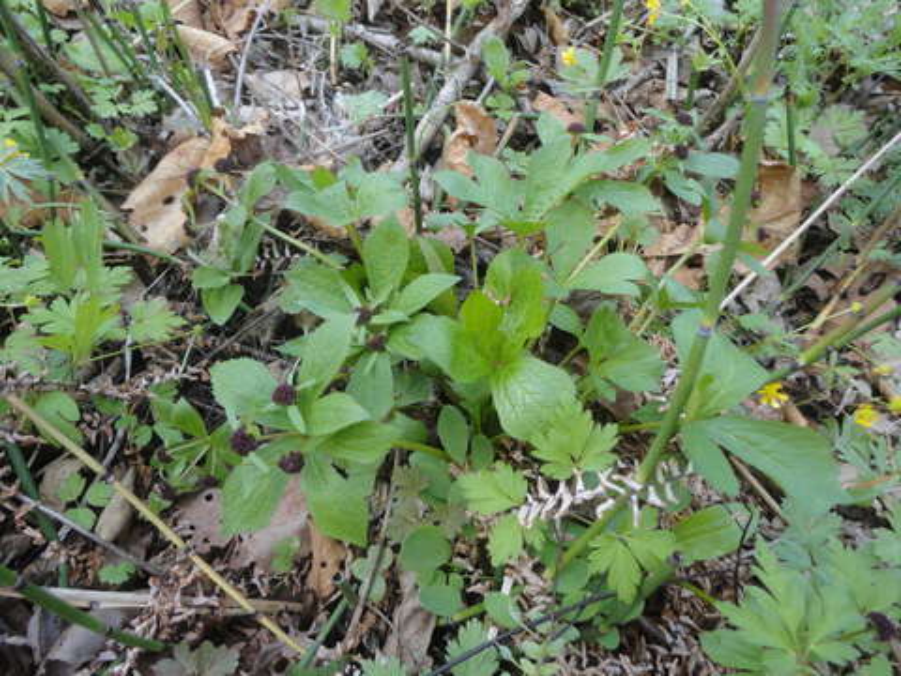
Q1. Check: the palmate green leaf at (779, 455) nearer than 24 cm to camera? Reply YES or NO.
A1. NO

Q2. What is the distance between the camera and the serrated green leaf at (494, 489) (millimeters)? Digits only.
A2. 357

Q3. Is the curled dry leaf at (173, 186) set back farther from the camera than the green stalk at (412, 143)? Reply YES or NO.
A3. YES

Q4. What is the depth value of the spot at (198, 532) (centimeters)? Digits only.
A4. 42.3

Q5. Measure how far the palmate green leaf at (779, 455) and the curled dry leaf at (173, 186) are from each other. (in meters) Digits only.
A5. 0.428

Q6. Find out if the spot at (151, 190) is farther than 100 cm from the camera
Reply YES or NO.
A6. NO

